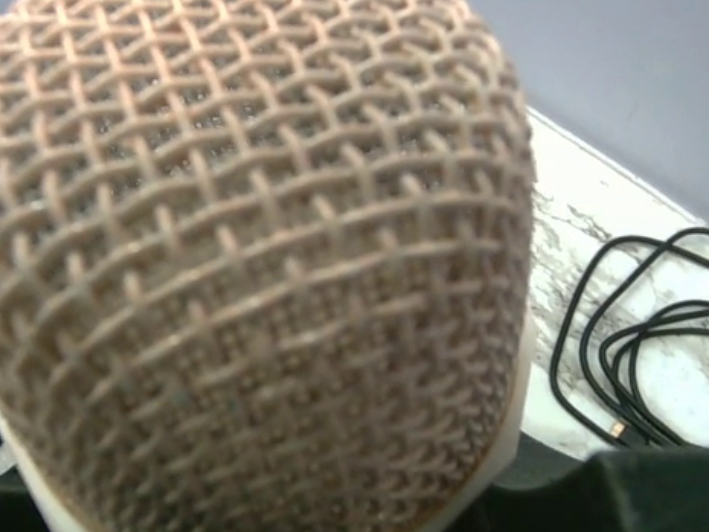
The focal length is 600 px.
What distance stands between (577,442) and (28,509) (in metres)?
0.486

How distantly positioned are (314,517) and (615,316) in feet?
1.723

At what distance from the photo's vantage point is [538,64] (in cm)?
66.6

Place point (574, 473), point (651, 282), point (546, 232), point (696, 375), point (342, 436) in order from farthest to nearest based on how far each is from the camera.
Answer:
1. point (546, 232)
2. point (651, 282)
3. point (696, 375)
4. point (342, 436)
5. point (574, 473)

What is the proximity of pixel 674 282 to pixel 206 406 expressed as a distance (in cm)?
57.8

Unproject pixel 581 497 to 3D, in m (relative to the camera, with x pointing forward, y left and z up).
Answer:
(0.034, -0.013, -0.013)

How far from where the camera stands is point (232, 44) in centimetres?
5.5

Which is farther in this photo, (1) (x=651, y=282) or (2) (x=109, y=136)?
(1) (x=651, y=282)

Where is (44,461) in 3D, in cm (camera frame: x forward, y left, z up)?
(5.7, 3.0, -1.9)

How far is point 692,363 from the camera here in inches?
19.67

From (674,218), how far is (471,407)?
0.608 metres

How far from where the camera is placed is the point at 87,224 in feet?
0.164

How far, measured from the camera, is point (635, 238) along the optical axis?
574 mm

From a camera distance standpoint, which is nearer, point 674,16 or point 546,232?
point 674,16

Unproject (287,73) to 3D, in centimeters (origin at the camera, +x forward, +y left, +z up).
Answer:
(5.4, 0.6, 1.7)

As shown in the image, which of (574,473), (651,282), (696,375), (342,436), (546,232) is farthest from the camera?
(546,232)

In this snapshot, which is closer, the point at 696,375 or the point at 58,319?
the point at 58,319

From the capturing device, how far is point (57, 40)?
5.5cm

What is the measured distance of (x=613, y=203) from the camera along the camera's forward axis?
60.8 centimetres

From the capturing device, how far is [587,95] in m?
0.631

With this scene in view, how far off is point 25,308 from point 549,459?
0.062 metres

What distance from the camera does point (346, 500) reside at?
2.38 inches
